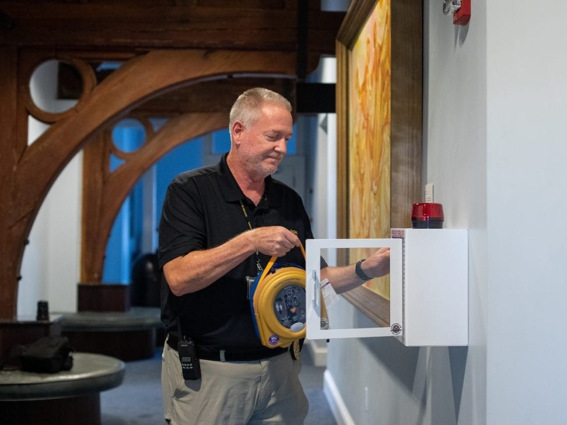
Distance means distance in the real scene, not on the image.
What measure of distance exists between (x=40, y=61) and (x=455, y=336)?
3595mm

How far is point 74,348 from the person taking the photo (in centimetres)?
686

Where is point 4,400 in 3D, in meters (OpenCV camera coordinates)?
(-1.48, 0.99, 3.82)

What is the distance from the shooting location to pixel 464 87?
180cm

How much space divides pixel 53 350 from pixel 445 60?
2906 mm

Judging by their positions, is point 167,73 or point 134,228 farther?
point 134,228

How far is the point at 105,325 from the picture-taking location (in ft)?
22.8

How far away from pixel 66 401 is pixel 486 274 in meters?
3.09

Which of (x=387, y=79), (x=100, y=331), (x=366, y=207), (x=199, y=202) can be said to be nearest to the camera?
(x=199, y=202)

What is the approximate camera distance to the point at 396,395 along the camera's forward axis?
269cm

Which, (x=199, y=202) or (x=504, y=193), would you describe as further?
(x=199, y=202)

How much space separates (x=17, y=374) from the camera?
3969 millimetres

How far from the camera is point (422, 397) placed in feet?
7.47

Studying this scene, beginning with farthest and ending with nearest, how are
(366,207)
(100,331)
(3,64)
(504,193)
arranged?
(100,331), (3,64), (366,207), (504,193)

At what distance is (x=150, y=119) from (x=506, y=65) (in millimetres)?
8410

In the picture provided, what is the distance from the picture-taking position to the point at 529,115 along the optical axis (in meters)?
1.63

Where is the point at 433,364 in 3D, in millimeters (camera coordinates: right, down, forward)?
(440, 445, 2115)

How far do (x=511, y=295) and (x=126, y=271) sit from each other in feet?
32.8

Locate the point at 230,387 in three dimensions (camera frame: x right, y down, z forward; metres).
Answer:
(-0.15, 0.49, 2.00)

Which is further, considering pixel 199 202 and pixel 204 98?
pixel 204 98

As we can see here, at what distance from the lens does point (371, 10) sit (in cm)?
277

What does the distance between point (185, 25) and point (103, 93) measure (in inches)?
26.4

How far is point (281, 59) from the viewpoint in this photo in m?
4.71
